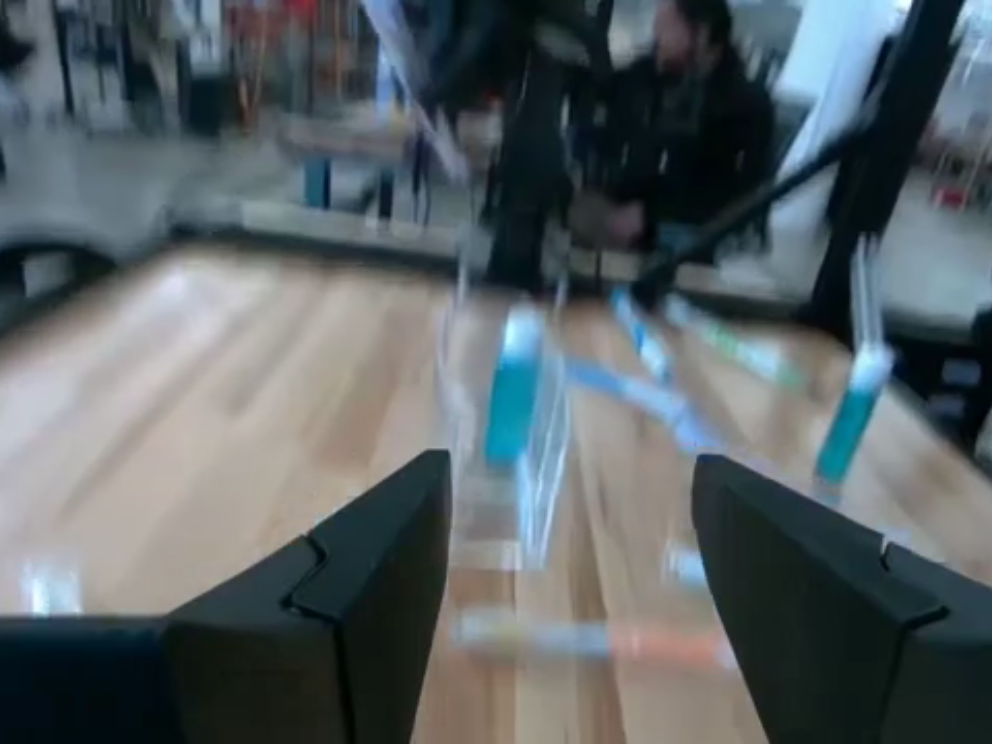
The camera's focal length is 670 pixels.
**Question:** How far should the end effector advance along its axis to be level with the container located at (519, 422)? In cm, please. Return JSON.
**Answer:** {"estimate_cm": 29}

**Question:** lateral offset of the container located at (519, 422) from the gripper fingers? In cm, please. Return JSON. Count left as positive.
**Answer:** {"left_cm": 1}

